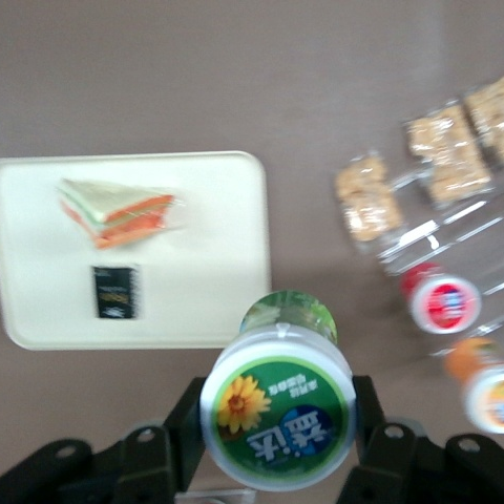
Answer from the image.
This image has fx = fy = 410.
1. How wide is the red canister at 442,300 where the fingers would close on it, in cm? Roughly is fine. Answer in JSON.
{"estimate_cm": 6}
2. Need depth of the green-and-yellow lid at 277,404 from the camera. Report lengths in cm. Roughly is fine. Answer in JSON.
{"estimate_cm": 13}
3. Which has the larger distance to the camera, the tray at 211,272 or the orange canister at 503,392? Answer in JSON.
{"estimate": "tray"}
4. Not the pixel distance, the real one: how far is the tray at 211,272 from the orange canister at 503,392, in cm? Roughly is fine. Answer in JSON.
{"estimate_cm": 38}
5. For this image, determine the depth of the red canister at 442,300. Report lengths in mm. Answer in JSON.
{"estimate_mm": 378}
